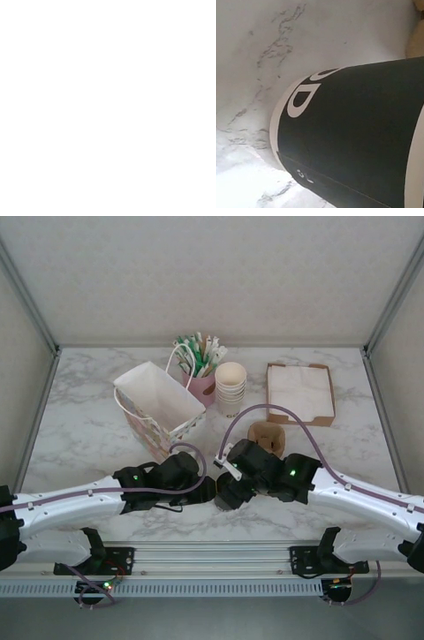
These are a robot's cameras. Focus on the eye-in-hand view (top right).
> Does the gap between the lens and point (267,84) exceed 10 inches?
no
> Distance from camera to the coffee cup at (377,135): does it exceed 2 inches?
yes
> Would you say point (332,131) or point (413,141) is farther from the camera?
point (332,131)
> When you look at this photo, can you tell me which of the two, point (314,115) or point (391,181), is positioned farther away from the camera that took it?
point (314,115)
